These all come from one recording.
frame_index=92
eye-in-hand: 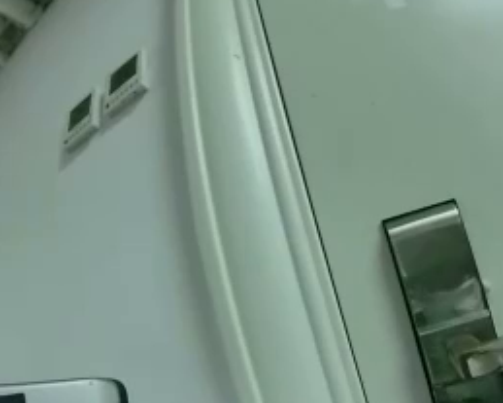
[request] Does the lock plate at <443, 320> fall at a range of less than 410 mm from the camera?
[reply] Yes
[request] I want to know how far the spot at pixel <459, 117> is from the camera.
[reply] About 234 mm
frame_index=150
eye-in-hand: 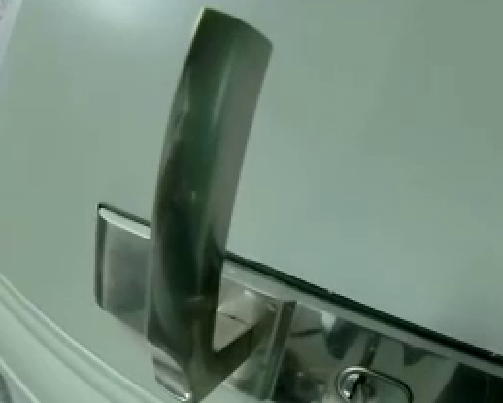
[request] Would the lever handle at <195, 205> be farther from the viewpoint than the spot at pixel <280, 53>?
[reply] No
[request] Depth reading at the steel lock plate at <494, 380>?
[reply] About 75 mm
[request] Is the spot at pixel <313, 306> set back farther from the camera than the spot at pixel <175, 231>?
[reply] Yes
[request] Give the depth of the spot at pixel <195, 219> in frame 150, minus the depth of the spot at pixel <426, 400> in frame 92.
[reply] -94 mm
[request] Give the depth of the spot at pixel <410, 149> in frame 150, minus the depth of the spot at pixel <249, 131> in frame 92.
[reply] -222 mm
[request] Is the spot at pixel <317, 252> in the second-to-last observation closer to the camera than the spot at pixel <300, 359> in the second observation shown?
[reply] No
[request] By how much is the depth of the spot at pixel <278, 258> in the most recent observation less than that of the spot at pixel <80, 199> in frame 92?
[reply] 343 mm
